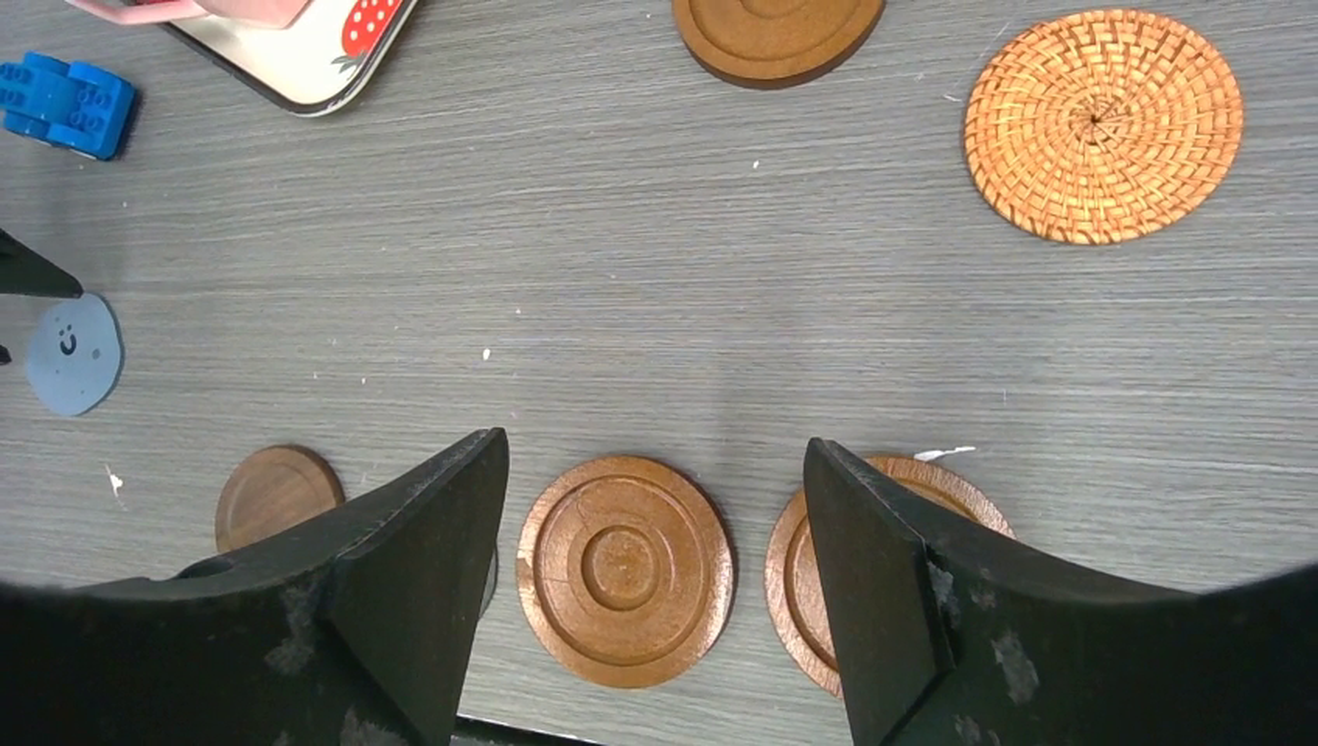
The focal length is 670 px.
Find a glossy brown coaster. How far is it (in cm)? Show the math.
Location: (624, 552)
Endpoints: (625, 457), (625, 687)
Span in the image = 687 - 457 = 230 px
Physical span: about 10.8 cm
Distance = focal length * physical span / span in the image = 670 * 10.8 / 230 = 31.5 cm
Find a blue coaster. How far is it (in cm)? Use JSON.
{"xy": [75, 350], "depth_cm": 45.3}
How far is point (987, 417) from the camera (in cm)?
29.4
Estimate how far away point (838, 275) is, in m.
0.318
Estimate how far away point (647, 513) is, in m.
0.323
